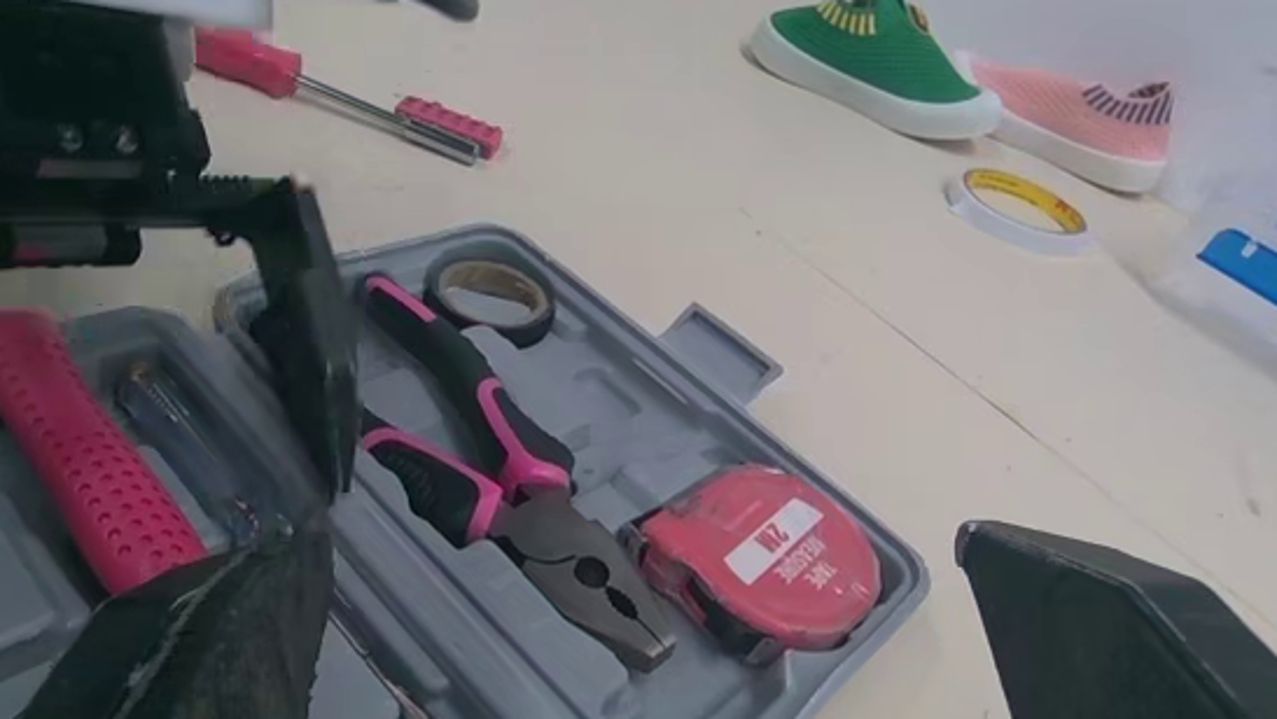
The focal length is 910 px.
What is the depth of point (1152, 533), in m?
0.346
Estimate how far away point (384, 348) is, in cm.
28.5
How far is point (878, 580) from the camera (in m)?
0.248
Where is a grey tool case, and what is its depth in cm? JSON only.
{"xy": [533, 701], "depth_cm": 20.0}
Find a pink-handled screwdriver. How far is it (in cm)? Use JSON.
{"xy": [477, 141], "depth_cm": 41.2}
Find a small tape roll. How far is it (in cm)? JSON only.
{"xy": [1063, 239], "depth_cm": 52.4}
